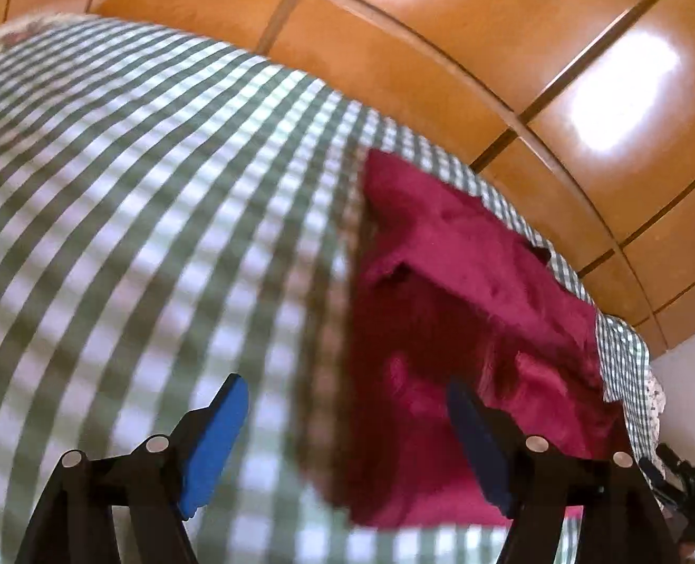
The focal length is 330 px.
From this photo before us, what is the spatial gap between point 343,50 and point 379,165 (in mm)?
233

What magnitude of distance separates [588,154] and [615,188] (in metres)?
0.11

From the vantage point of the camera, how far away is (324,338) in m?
0.18

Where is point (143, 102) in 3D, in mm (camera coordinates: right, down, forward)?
(-173, -155, 204)

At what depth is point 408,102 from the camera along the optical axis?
42.8 cm

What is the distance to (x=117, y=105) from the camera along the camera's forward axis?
0.18 meters

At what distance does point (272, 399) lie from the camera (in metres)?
0.14

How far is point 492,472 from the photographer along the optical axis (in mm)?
70

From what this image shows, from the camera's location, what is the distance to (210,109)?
0.24 m

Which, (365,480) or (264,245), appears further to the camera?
(264,245)

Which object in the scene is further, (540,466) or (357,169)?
(357,169)

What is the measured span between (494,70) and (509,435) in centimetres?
49.1

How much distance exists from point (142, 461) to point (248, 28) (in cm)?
51.9

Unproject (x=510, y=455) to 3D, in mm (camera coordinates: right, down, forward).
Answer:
(42, 44, 67)

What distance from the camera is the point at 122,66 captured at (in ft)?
0.69

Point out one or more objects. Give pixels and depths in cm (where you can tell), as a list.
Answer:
- checked bed [138, 219]: 15.5 cm
- red cloth [465, 325]

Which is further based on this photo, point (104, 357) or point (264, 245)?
point (264, 245)

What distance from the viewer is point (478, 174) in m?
0.49
